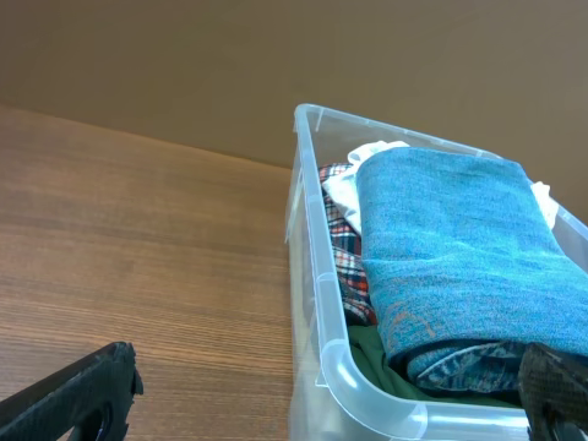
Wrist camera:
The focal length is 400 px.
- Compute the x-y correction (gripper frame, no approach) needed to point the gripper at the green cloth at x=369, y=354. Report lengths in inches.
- Right 0.9 inches and down 4.1 inches.
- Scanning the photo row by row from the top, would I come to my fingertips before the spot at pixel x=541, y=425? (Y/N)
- Y.
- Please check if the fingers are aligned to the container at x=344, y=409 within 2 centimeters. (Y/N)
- N.
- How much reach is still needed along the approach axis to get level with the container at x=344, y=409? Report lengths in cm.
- ~2.6 centimeters.
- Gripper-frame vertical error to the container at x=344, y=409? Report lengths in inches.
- Down 2.0 inches.
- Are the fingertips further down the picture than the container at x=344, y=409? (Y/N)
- N.
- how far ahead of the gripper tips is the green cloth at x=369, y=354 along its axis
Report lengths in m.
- ~0.107 meters.
